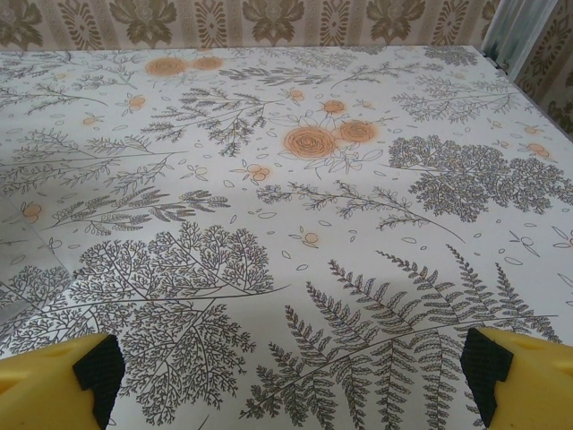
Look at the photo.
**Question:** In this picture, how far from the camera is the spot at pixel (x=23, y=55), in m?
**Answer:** 0.354 meters

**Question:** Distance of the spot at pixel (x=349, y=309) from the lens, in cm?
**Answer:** 18.0 centimeters

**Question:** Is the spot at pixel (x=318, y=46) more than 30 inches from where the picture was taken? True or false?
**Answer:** false

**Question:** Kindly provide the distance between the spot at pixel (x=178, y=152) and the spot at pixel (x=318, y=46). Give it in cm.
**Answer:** 23.9 centimeters

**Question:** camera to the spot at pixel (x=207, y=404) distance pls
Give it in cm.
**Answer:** 14.8 centimeters

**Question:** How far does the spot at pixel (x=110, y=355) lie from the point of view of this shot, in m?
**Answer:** 0.089 meters

